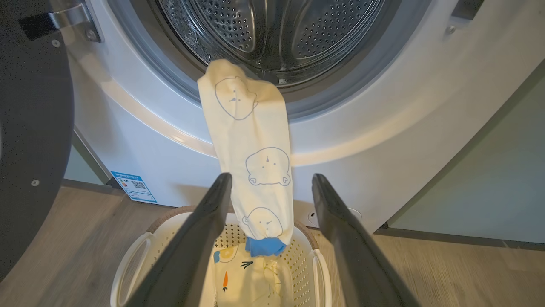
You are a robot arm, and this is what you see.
Distance from camera: which is greater, pixel (441, 75) or pixel (250, 271)?

pixel (250, 271)

Distance from camera: which is greater, pixel (396, 178) or pixel (118, 202)?

pixel (118, 202)

Distance from camera: which is greater, pixel (343, 84) or pixel (281, 258)?

pixel (281, 258)

How far back from the lens is pixel (324, 198) (inches)?

3.5

